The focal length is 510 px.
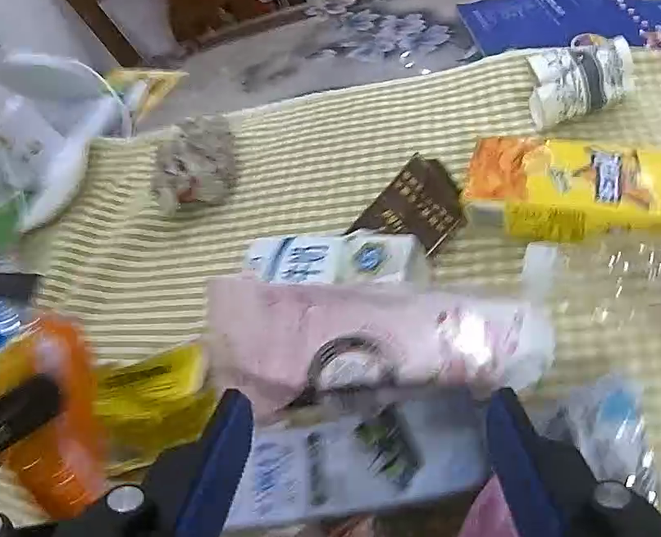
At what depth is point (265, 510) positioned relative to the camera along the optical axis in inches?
8.54

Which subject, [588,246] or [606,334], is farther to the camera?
[588,246]

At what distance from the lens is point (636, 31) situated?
36.2cm

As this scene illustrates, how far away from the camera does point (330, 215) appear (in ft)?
1.194

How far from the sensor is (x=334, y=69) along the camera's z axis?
491 mm

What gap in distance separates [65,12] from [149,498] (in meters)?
0.883

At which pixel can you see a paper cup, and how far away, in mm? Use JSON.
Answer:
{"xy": [580, 75], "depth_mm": 302}

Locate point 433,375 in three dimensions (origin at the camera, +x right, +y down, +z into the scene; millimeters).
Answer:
(42, 44, 201)

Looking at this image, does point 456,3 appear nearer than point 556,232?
No

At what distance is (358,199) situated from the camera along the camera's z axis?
363 millimetres

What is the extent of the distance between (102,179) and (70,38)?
16.30 inches

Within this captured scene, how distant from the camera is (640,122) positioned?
1.015 ft

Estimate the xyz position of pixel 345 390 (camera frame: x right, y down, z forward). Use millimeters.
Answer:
(6, 53, 215)

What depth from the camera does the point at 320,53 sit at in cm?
52.3

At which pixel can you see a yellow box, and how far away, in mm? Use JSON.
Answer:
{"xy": [580, 190], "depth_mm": 258}

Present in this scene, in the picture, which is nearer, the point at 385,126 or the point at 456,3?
the point at 385,126

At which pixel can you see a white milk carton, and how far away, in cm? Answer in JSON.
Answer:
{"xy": [341, 258], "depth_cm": 28.1}

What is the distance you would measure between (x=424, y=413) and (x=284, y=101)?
36.2 centimetres

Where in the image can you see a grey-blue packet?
(348,461)

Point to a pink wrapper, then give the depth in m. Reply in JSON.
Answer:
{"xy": [373, 330], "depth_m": 0.214}

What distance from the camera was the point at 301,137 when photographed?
1.416 feet

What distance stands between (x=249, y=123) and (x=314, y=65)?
0.102 m
